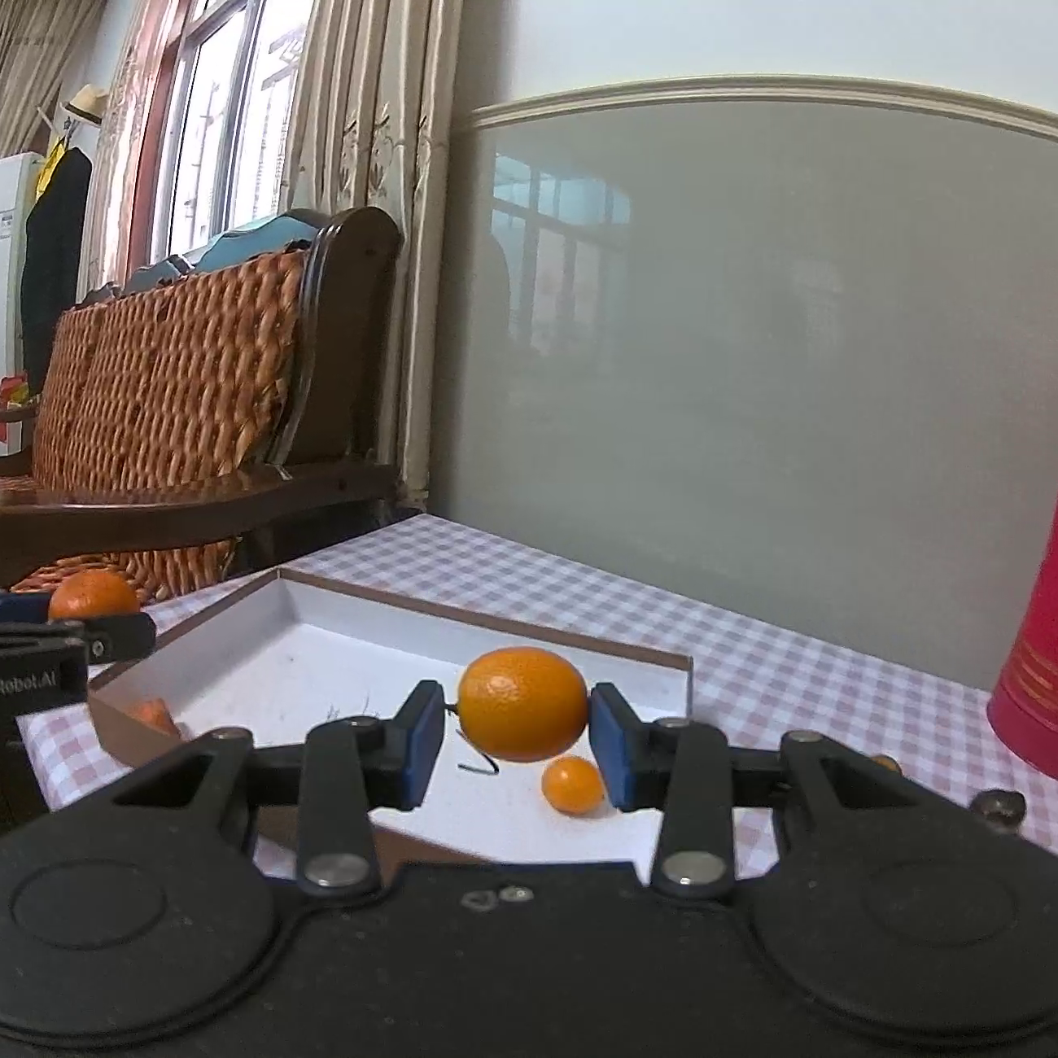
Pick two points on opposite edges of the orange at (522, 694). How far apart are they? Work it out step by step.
True span ≈ 2.6 cm
Edge pixels: (522, 647), (522, 761)
Span in the image = 761 - 647 = 114 px
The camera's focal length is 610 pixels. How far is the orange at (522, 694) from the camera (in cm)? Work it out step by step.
Depth = focal length × true span / span in the image = 610 × 2.6 / 114 = 13.9 cm
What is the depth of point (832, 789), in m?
0.071
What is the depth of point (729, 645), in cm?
50.3
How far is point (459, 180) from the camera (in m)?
0.688
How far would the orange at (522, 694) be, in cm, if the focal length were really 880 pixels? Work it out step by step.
Depth = focal length × true span / span in the image = 880 × 2.6 / 114 = 20.1 cm
